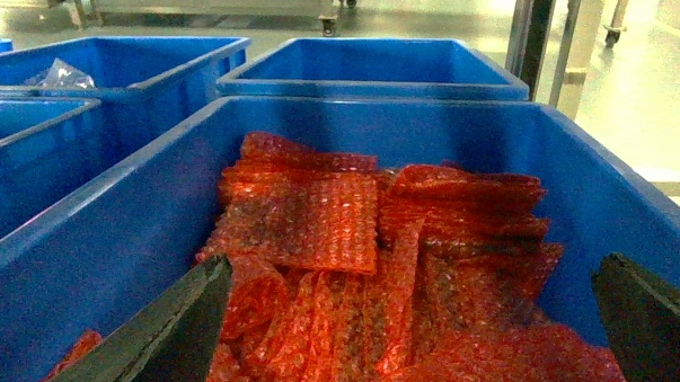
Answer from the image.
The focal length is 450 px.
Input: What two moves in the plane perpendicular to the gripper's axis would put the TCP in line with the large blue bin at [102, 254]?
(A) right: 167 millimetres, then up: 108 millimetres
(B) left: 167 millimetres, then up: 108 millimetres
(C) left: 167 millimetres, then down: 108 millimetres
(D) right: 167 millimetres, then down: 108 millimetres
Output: C
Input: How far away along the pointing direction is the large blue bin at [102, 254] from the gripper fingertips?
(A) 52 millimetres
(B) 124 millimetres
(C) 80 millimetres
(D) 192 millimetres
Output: B
